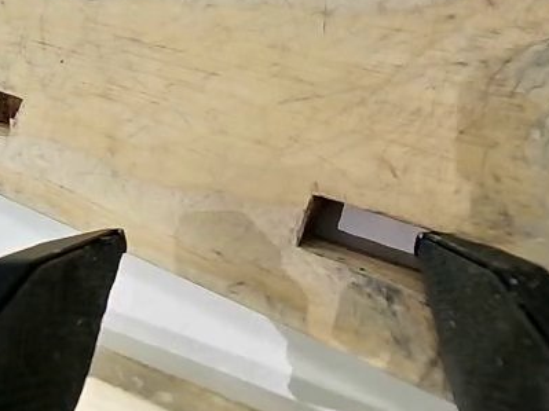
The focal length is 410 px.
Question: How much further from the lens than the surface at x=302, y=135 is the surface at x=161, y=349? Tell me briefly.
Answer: In this image, the surface at x=161, y=349 is behind the surface at x=302, y=135 by roughly 27 mm.

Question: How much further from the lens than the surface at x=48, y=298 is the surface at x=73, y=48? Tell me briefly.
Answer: In this image, the surface at x=73, y=48 is behind the surface at x=48, y=298 by roughly 63 mm.

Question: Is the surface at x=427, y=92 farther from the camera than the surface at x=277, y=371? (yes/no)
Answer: No

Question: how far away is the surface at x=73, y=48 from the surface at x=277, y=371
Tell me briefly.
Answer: The estimated distance from the surface at x=73, y=48 to the surface at x=277, y=371 is 118 mm.

